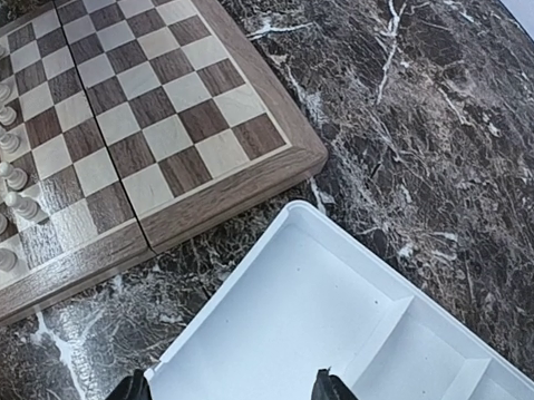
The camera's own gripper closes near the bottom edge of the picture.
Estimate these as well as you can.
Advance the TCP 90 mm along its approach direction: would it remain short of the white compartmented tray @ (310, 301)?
Yes.
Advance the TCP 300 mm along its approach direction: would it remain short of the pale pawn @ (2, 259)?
No.
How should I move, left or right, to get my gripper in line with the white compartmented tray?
Right.
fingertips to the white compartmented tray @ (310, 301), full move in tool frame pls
56 mm right, 87 mm down and 140 mm forward.
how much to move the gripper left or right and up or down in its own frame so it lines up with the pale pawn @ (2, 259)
164 mm left and 54 mm down.
